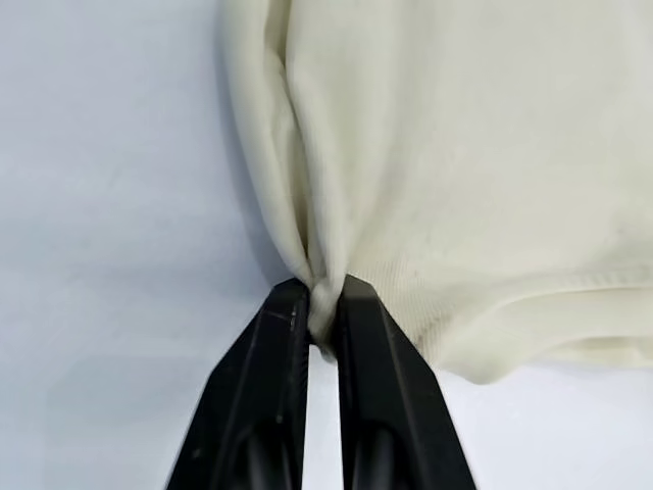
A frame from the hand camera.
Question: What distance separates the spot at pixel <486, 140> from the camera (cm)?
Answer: Somewhere near 10.0 centimeters.

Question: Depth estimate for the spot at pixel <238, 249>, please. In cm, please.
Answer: Roughly 9.0 centimeters.

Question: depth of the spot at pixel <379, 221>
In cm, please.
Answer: That's 9.3 centimeters.

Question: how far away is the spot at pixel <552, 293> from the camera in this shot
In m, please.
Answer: 0.118 meters from the camera.

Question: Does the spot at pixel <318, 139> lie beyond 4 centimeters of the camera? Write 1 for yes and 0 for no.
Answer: 1

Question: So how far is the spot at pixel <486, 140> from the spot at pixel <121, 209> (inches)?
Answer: Estimated: 4.3 inches.

